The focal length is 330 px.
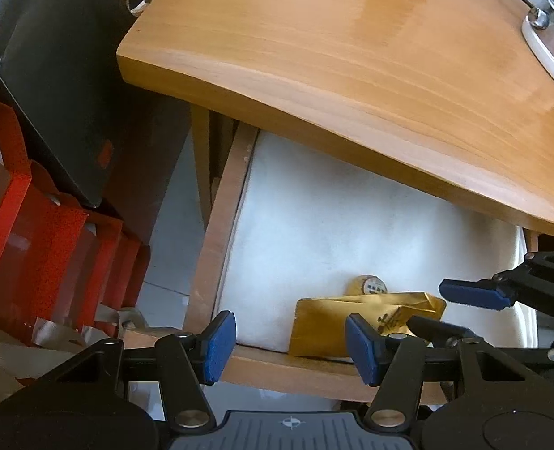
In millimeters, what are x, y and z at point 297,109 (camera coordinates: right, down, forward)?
(10, -60, 165)

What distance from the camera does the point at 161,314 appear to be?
0.555 m

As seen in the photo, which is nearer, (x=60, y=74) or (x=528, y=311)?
(x=60, y=74)

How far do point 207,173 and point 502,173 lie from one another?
272 mm

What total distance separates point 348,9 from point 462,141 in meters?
0.121

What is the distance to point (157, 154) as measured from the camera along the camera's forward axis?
0.498 meters

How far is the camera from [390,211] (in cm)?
31.1

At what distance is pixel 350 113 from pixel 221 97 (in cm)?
6.9

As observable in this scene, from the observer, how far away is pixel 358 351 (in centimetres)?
10.9

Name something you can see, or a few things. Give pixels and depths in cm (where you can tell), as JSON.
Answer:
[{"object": "gold tea packet", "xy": [333, 324]}, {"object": "drawer", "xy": [217, 226], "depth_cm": 21.7}, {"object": "wooden tabletop", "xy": [378, 51], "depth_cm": 18.6}]

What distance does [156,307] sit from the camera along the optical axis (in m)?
0.556

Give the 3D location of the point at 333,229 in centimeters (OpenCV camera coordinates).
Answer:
(5.1, 0.4, 30.0)

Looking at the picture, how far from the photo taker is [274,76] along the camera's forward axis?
165 millimetres

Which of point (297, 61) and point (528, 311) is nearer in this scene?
point (297, 61)

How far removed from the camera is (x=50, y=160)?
0.188m

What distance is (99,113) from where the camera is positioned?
0.225m

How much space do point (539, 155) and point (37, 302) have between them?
0.439 metres
